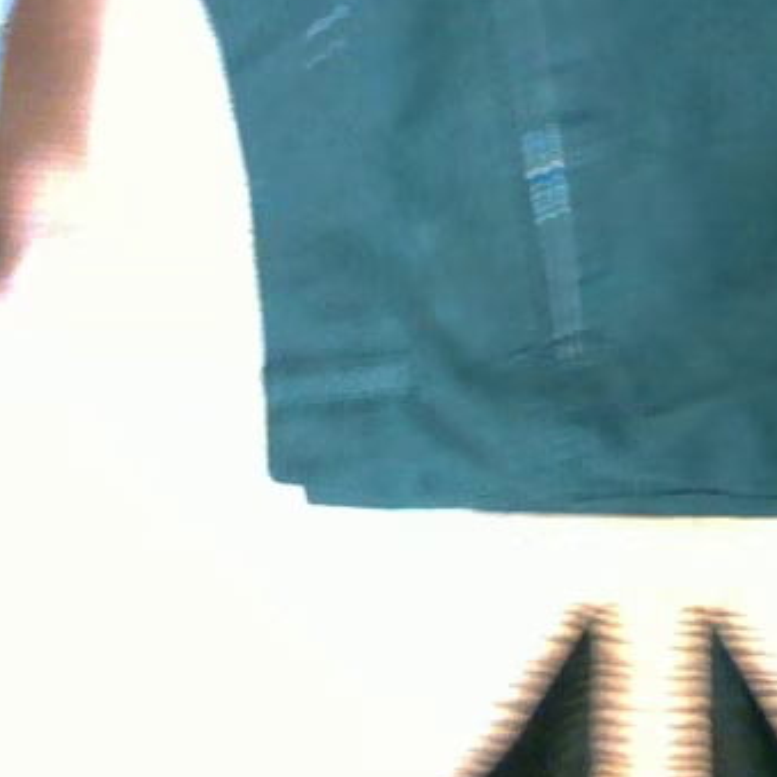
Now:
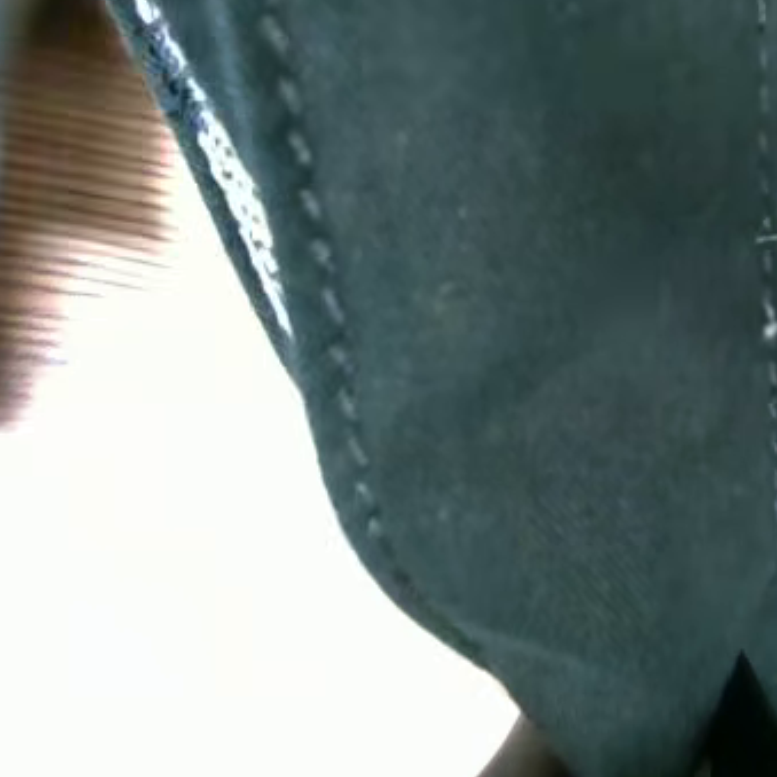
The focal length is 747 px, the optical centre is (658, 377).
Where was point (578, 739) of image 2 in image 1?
on the gripper
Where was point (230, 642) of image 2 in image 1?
[158, 426]
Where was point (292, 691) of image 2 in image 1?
[201, 459]
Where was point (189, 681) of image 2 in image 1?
[133, 459]
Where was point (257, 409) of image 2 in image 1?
[165, 258]
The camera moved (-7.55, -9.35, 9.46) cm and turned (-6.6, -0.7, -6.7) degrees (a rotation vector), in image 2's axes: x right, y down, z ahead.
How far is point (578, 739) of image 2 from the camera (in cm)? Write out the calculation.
Same point in image 1: it moves with the camera, so can't triangulate
Depth by eye ≈ 6.2 cm
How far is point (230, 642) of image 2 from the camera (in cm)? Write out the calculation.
Same point in image 1: (158, 426)
Lens distortion: small
With the camera's turn undone = (158, 426) rotated by (6.6, 0.7, 6.7) degrees = (172, 282)
Disparity in y = 282 - 642 = -360 px
Pixels from centre = 282 - 377 = -95 px
Depth = (focal length * move down - pixels from centre * move ahead) / disparity = (747 * (-9.35) - (-95) * 9.46) / (-360) = (-6984.45 - (-898.7)) / (-360) = -6085.75 / (-360) = 16.9 cm
